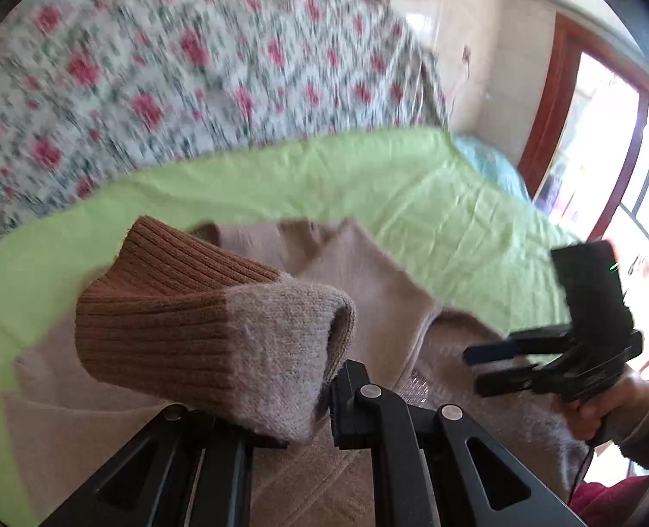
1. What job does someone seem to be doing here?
Folding or handling a knitted garment
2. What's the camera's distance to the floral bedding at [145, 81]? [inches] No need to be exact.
9
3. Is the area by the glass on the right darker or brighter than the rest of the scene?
It is much brighter, with the light there looking washed out.
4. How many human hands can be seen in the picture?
One hand is visible, at the right side.
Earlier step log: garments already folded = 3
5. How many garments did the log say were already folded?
3 garments
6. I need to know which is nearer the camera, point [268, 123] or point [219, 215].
point [219, 215]
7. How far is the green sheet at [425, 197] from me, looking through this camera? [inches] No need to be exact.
17
